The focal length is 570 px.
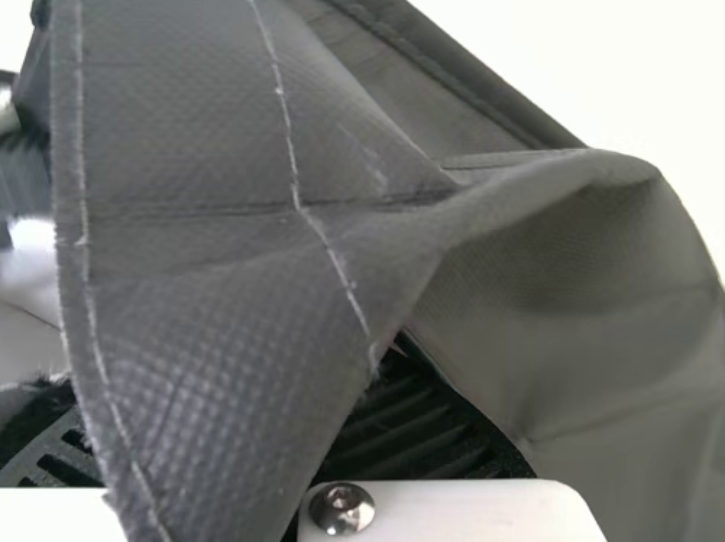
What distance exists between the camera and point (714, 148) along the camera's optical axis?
0.492 metres

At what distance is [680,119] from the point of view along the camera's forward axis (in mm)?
493

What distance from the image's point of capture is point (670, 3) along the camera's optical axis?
0.418 m

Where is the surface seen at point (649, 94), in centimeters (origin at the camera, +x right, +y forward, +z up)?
(23.6, 49.0, 14.5)

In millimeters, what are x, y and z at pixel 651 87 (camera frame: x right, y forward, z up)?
(235, 483, 149)

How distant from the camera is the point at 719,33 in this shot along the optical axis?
0.419m

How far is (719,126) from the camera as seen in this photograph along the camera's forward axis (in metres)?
0.480

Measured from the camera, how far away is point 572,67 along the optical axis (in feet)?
1.637

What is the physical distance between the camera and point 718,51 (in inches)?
16.93

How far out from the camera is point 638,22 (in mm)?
442

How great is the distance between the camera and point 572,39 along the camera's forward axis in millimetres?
480
